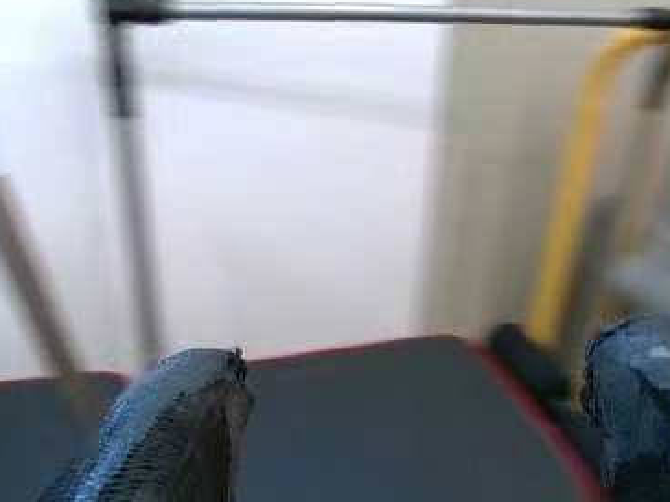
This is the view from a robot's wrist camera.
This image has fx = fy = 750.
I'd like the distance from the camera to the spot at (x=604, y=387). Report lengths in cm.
Roughly 9 centimeters
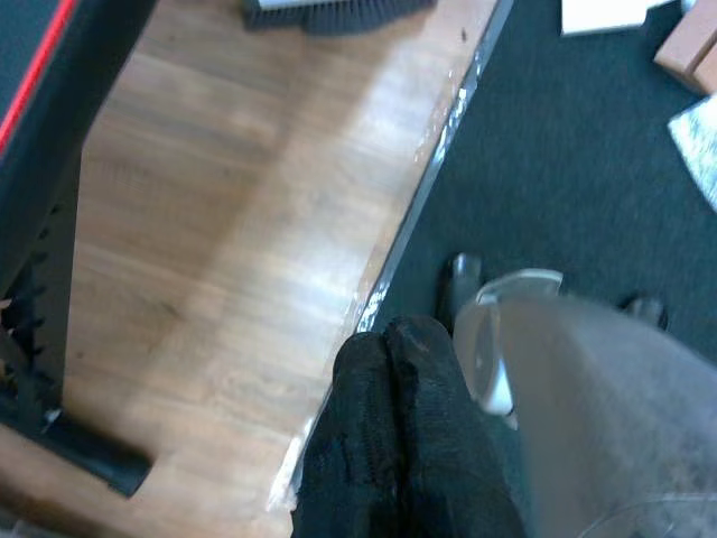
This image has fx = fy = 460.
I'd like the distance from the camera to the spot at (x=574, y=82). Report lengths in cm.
Roughly 64 centimeters
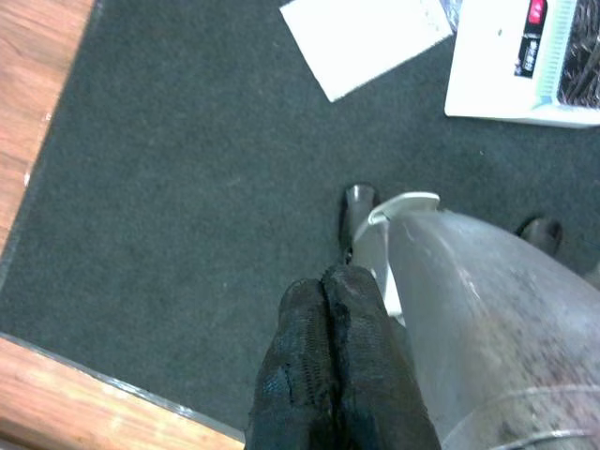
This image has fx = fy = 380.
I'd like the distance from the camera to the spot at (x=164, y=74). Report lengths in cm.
Roughly 65 centimeters
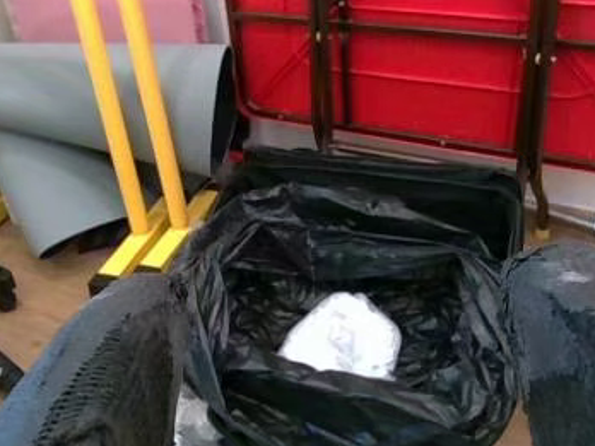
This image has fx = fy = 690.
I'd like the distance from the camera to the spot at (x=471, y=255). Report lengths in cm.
Roughly 90 centimeters
